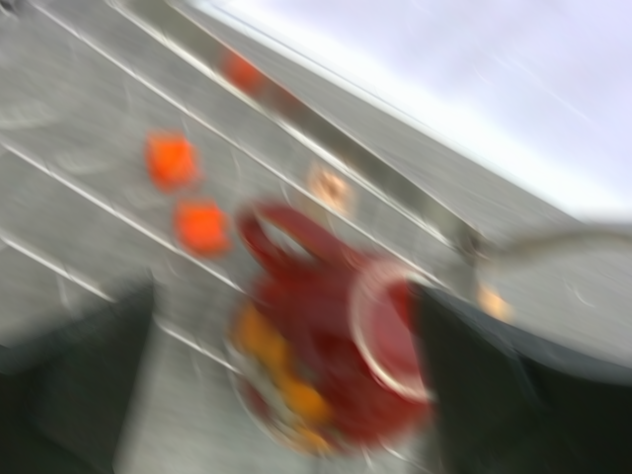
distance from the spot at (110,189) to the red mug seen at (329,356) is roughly 19.0 cm
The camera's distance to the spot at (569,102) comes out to 42.9 cm.
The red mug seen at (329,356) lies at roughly 17.5 cm from the camera.
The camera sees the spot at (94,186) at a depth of 26.9 cm.
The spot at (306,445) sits 19.9 cm from the camera.
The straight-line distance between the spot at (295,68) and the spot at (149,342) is 31.9 cm.
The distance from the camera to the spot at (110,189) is 27.3 cm.
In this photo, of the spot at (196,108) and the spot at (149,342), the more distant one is the spot at (196,108).
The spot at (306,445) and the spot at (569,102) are 41.1 cm apart.
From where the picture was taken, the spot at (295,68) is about 39.1 cm away.
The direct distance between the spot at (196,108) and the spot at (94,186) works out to 10.2 cm.
